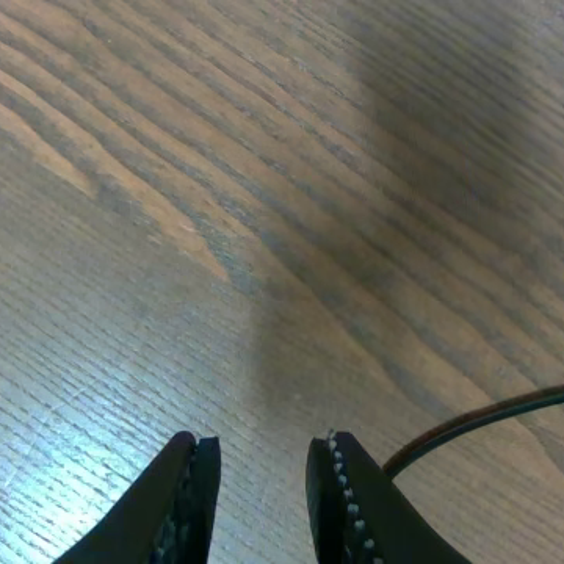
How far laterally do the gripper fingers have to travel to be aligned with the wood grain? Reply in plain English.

It comes to 3 millimetres left.

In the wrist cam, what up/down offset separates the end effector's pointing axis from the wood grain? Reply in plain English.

8 millimetres up.

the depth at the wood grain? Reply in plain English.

Around 193 millimetres.

